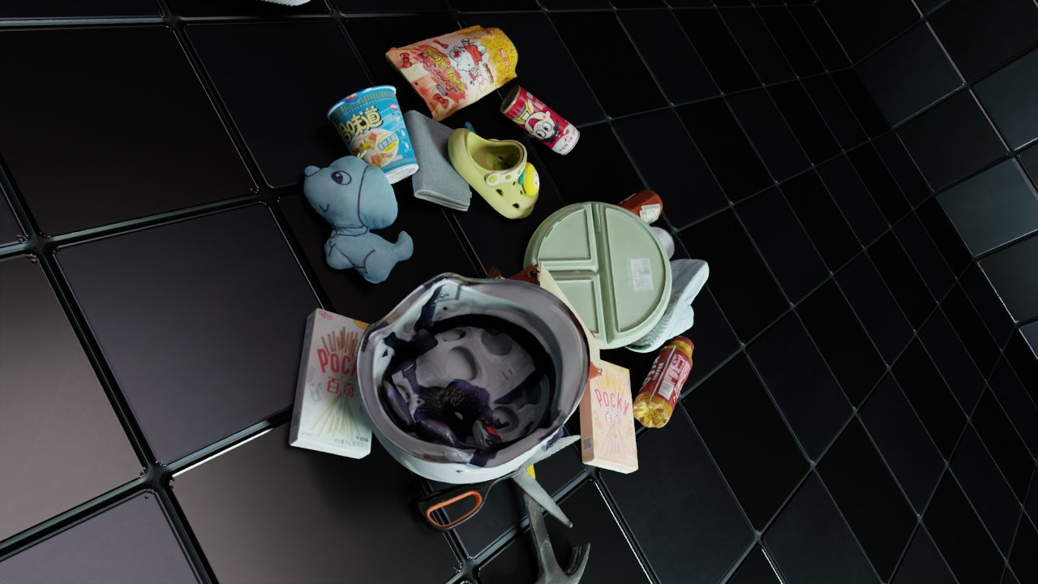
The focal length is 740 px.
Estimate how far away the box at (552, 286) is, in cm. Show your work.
Edge pixels: (521, 270), (601, 371)
Physical size parallel to the image plane ≈ 17.5 cm
Apparent size = √((601 − 521)² + (371 − 270)²) = 129 px
Distance = focal length × physical size ÷ apparent size = 740 × 17.5 ÷ 129 = 100.4 cm
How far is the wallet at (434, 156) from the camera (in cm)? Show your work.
Edge pixels: (405, 112), (467, 210)
Physical size parallel to the image plane ≈ 16.5 cm
Apparent size = √((467 − 405)² + (210 − 112)²) = 116 px
Distance = focal length × physical size ÷ apparent size = 740 × 16.5 ÷ 116 = 105.3 cm
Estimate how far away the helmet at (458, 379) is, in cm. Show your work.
Edge pixels: (357, 379), (588, 379)
Physical size parallel to the image plane ≈ 26.0 cm
Apparent size = 588 − 357 = 231 px
Distance = focal length × physical size ÷ apparent size = 740 × 26.0 ÷ 231 = 83.3 cm
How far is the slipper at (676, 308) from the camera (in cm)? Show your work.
Edge pixels: (698, 259), (649, 352)
Physical size parallel to the image plane ≈ 17.1 cm
Apparent size = √((698 − 649)² + (352 − 259)²) = 105 px
Distance = focal length × physical size ÷ apparent size = 740 × 17.1 ÷ 105 = 120.5 cm
